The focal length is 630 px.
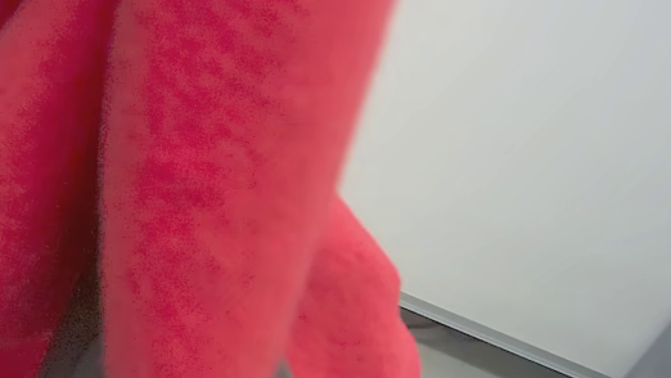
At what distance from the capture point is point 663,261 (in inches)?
26.63

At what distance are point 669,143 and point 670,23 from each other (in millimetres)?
106

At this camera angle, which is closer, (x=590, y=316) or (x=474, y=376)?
(x=590, y=316)

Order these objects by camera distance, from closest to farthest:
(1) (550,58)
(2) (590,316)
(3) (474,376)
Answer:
(1) (550,58), (2) (590,316), (3) (474,376)

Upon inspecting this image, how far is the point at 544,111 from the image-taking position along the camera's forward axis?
0.627 meters

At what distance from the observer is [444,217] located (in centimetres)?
70.9

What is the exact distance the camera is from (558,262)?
2.311 ft

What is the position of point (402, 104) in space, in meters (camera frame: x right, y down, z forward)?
(0.063, -0.083, 0.653)

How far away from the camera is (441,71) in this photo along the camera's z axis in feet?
2.064

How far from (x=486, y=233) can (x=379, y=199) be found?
4.33 inches

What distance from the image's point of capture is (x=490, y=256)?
71.8 centimetres

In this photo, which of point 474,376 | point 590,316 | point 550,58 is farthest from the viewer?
point 474,376

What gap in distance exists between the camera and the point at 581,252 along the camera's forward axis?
69.2 centimetres

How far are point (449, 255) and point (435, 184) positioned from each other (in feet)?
0.291

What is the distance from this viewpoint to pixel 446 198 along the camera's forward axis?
2.281 ft

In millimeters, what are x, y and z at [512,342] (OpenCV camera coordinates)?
(188, 170, 769)

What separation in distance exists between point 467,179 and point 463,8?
0.172 meters

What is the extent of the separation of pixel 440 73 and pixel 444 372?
36.9cm

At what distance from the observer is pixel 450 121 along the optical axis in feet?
2.139

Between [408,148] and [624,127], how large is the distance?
0.183 m

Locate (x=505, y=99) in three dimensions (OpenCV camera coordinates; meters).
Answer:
(0.150, -0.082, 0.629)
